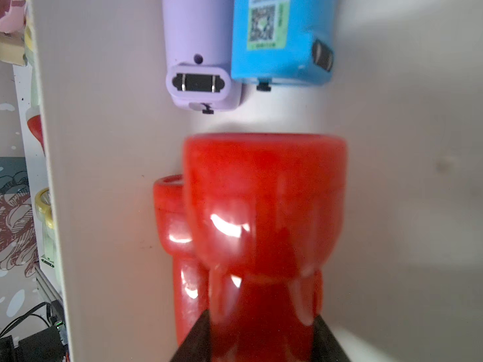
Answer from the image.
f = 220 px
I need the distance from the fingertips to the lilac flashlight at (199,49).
4.4 inches

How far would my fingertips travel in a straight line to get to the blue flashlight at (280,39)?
4.0 inches

